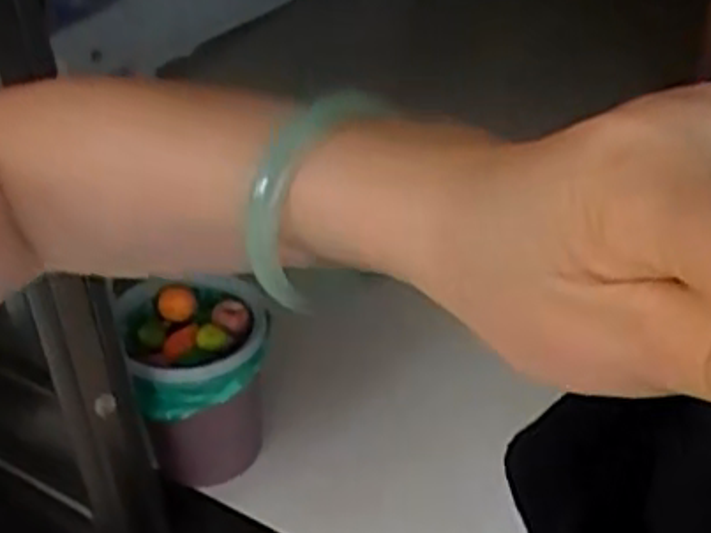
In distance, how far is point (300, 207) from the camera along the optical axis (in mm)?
272

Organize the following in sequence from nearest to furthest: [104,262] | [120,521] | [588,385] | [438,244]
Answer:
1. [588,385]
2. [438,244]
3. [104,262]
4. [120,521]

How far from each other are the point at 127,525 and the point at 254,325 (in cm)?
37.6

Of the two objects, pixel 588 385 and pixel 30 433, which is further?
pixel 30 433

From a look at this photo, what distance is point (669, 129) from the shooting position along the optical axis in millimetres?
173

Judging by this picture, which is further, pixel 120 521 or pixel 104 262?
pixel 120 521

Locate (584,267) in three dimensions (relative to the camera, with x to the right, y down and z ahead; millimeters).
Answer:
(43, 0, 191)

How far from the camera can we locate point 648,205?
17.0 centimetres

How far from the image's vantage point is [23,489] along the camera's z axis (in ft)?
5.409

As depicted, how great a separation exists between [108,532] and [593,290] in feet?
5.000

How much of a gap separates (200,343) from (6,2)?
735mm

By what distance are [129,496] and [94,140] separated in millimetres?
1278

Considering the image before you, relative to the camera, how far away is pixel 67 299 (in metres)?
1.219

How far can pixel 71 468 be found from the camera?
63.33 inches

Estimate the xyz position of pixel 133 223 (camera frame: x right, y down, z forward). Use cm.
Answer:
(-7.6, -1.5, 33.3)

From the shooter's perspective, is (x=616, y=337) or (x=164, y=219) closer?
(x=616, y=337)

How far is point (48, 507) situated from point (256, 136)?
1.500 meters

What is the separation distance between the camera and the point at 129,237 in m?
0.339

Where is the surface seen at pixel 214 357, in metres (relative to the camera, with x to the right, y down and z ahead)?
(-0.222, 0.143, 1.552)

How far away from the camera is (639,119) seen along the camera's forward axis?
0.596 ft

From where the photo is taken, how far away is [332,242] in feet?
0.898

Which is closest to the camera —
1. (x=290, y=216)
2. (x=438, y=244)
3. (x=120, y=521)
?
(x=438, y=244)

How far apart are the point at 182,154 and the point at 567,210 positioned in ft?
0.479
